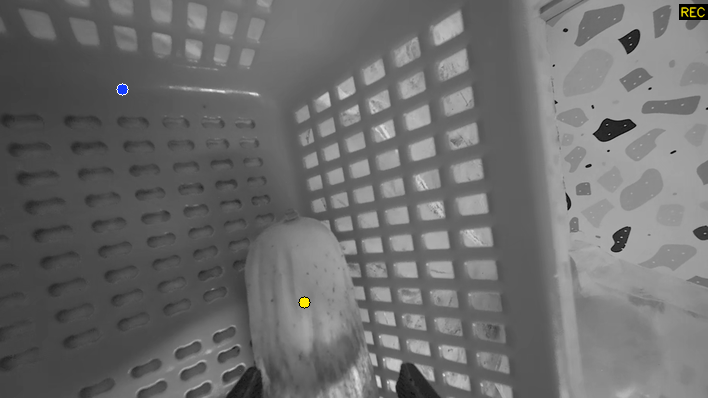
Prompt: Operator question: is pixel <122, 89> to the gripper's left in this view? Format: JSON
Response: {"answer": true}

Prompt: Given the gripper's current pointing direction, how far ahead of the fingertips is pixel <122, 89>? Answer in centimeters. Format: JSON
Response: {"answer_cm": 6}

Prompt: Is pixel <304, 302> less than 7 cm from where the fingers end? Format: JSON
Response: {"answer": true}

